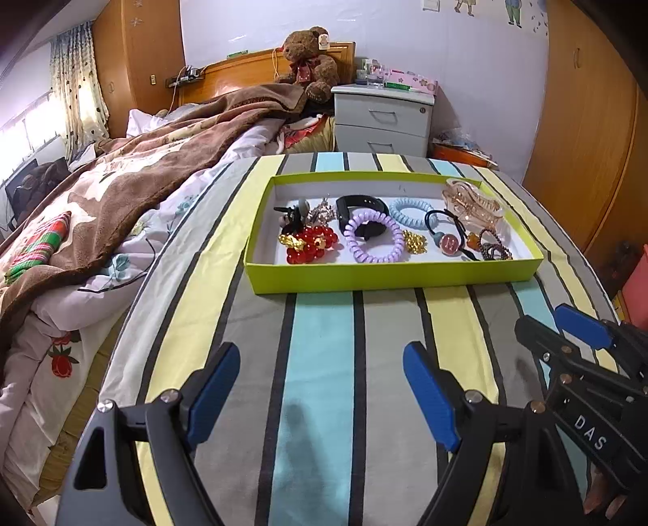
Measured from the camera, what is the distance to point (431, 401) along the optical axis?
0.256ft

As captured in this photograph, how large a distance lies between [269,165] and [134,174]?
462mm

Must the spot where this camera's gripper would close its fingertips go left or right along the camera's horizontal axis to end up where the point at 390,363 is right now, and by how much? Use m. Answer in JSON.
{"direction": "right", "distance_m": 0.047}

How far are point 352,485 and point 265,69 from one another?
178.4 centimetres

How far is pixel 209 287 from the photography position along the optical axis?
0.672 ft

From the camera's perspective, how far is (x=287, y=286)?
0.191m

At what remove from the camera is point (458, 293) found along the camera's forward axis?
0.193 meters

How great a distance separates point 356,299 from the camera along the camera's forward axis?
7.62 inches

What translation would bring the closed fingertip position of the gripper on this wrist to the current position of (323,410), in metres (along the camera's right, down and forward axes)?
(0.002, 0.046, 0.007)

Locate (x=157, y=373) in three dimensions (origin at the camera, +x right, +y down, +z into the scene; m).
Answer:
(-0.123, 0.072, 0.149)

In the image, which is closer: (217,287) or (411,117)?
(217,287)

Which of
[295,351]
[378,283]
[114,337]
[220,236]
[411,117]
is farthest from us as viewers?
[411,117]

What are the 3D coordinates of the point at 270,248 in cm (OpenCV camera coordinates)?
(-4.7, -2.8, 23.3)

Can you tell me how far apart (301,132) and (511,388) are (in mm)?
994

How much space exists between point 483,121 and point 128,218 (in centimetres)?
155.4

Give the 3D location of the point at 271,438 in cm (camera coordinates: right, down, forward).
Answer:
(-3.0, 9.6, 12.5)

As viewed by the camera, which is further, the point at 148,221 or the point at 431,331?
the point at 148,221

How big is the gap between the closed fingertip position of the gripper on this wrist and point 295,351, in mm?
42

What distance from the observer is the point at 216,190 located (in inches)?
12.90

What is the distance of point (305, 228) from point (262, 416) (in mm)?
168

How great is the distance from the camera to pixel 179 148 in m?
0.751

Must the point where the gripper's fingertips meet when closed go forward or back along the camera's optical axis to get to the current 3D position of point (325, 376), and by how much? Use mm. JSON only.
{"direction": "forward", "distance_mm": 22}

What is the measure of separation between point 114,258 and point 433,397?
503mm

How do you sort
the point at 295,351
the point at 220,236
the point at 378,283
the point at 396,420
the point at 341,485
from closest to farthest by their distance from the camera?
the point at 341,485 → the point at 396,420 → the point at 295,351 → the point at 378,283 → the point at 220,236

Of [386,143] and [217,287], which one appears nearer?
[217,287]

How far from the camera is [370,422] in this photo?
130 millimetres

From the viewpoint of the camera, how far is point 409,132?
2.646 ft
